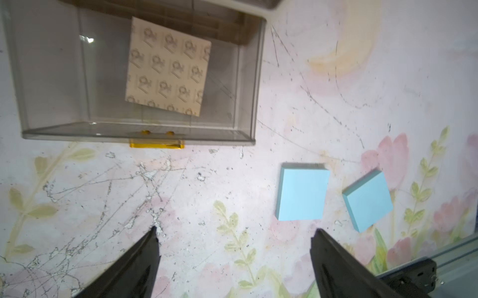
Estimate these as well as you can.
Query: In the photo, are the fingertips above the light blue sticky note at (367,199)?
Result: No.
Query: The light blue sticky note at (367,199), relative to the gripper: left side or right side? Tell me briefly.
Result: Right, as far as I can tell.
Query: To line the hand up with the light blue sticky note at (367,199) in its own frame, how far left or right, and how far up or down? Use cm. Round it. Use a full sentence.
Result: Move the gripper 22 cm to the right and 12 cm down.
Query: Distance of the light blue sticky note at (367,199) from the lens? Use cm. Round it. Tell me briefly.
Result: 28 cm.
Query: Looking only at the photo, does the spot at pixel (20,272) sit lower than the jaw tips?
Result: Yes.
